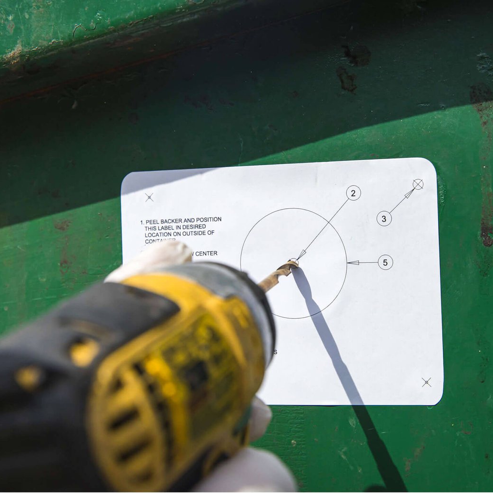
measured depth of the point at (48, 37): 34 centimetres
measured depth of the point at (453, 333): 35 centimetres
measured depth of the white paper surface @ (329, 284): 36 centimetres
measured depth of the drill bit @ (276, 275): 33 centimetres
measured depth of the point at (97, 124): 38 centimetres
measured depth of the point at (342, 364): 36 centimetres
